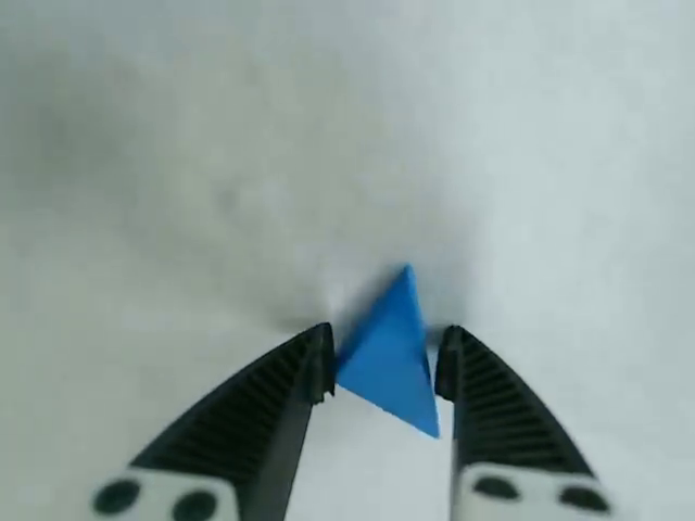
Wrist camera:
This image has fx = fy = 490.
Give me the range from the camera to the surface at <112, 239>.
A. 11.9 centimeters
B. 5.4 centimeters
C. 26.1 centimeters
A.
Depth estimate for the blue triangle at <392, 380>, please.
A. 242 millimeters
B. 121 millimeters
B.
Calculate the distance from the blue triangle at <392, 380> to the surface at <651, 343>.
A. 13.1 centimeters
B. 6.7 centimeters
B.
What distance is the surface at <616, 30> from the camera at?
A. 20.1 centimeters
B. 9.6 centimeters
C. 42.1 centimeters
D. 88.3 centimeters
B.
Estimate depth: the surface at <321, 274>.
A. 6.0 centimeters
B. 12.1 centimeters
B.
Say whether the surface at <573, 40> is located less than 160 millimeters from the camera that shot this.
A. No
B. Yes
B.
